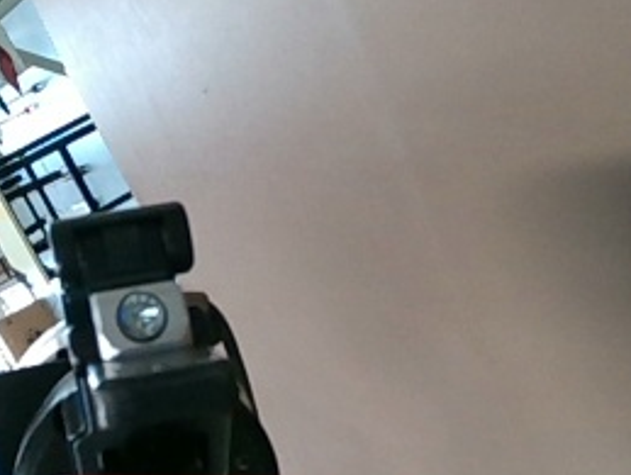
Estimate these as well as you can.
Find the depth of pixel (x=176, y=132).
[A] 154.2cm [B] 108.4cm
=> B
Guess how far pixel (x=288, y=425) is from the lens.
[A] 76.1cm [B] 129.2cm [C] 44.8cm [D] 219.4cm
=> B
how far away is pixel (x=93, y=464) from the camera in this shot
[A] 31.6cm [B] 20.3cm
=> B
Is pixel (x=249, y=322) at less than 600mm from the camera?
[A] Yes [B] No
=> B
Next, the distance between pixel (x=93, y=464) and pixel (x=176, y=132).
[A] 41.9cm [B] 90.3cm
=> B
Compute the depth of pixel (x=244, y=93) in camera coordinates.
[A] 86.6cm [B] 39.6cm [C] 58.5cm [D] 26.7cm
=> A
